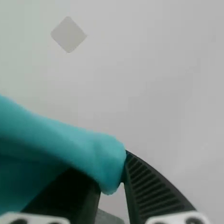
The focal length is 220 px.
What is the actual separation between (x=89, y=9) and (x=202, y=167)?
243mm

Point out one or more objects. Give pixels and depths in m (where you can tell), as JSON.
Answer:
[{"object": "shirt", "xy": [33, 140]}, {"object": "white ceiling", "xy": [172, 68], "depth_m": 0.263}]

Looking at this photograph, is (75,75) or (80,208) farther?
(75,75)

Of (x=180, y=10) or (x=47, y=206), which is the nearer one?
(x=47, y=206)

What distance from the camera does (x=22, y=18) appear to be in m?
0.275

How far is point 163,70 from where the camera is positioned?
10.40 inches

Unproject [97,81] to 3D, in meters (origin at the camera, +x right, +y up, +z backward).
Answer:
(-0.018, 0.038, -0.272)

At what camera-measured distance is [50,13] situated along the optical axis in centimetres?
26.9

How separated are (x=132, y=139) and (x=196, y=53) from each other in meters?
0.133

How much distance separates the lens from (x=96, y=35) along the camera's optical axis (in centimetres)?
26.7

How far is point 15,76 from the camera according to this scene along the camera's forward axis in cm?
28.1

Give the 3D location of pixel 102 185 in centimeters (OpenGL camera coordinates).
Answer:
(-0.5, -3.9, -11.5)

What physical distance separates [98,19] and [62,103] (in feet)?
0.370

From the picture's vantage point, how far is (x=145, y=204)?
85mm

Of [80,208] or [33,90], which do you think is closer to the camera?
[80,208]

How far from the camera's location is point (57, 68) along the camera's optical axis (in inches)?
10.83

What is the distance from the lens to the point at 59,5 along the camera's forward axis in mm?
268

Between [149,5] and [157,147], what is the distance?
0.574 ft
